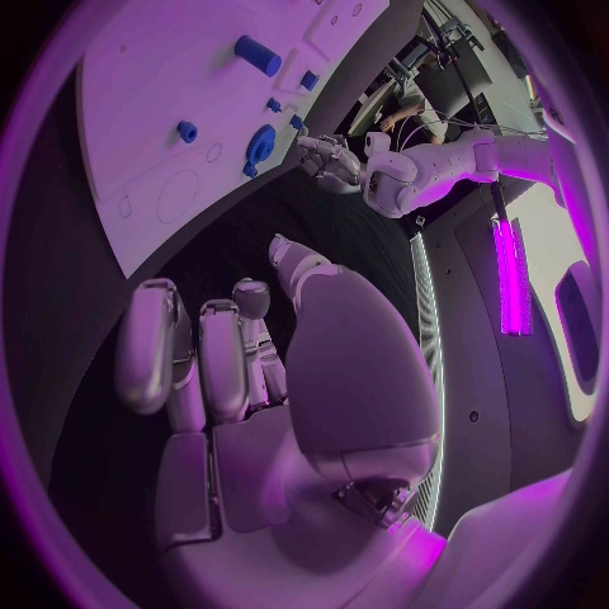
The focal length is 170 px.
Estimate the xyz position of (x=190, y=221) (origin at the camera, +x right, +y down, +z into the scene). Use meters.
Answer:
(-0.174, -0.107, 0.227)

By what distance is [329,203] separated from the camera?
136.8cm

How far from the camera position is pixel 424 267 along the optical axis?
6.232 ft

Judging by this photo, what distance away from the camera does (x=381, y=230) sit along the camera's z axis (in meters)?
1.821

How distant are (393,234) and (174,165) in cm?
246.3

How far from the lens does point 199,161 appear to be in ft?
0.497

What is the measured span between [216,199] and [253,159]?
0.267 ft

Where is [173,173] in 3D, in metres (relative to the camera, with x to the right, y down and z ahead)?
(-0.131, -0.109, 0.127)

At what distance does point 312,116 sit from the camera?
310 millimetres

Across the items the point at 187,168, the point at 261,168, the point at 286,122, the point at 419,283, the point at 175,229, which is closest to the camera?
the point at 187,168

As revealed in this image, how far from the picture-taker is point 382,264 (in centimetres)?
156.9

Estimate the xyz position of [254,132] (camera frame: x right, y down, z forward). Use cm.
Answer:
(-6.9, -20.7, 20.0)

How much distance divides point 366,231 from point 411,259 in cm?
110.1

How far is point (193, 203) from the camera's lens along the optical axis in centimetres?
19.4

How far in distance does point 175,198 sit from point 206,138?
6.6cm

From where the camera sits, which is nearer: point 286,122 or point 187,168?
point 187,168

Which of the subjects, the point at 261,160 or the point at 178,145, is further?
the point at 261,160

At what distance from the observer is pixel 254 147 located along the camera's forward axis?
8.44 inches

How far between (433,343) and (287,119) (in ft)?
5.692

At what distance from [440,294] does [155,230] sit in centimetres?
216.2

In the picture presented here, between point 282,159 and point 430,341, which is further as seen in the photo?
point 430,341

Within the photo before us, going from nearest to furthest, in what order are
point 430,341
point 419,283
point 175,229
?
point 175,229 < point 430,341 < point 419,283

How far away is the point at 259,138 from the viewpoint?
207mm
